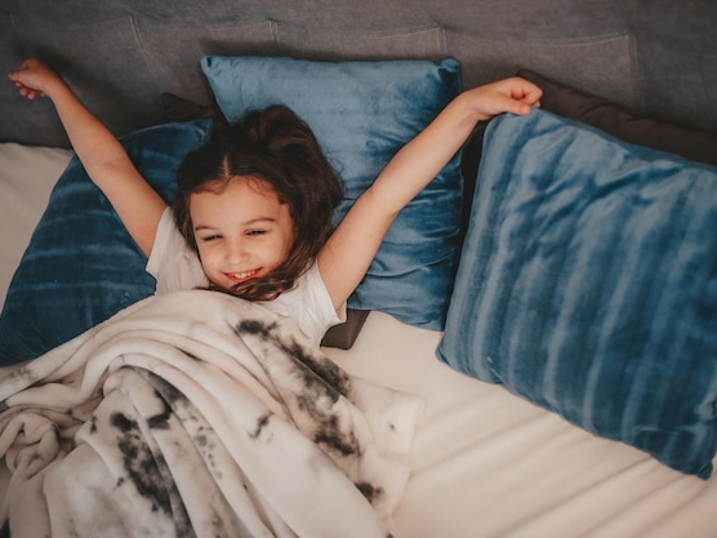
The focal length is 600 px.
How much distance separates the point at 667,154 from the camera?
2.94 feet

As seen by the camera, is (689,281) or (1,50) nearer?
(689,281)

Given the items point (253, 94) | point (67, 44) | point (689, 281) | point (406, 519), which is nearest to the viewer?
point (689, 281)

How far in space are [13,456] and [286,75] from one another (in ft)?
2.84

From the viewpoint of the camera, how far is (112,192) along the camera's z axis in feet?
4.28

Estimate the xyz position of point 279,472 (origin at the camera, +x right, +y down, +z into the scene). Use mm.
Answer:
(-125, 320, 948)

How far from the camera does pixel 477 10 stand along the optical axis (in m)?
1.10

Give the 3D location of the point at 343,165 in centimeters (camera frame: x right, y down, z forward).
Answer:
(-3, -20, 119)

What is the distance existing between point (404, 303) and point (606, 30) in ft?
2.00

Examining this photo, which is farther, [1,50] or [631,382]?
[1,50]

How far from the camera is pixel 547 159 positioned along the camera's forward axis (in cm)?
96

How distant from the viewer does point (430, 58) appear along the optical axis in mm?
1210

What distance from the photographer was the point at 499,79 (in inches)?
46.5

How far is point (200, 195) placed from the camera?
3.80 ft

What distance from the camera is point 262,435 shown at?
0.97m

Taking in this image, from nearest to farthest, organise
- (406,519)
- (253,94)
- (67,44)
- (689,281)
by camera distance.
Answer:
(689,281) → (406,519) → (253,94) → (67,44)

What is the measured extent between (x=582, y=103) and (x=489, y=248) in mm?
303

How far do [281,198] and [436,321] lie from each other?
1.31 feet

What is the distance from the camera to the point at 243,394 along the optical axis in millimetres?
1003

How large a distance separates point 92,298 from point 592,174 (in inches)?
39.6

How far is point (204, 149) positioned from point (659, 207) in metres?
0.85

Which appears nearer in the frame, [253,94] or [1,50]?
[253,94]

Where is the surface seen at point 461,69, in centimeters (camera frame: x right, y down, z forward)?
(21, -40, 121)
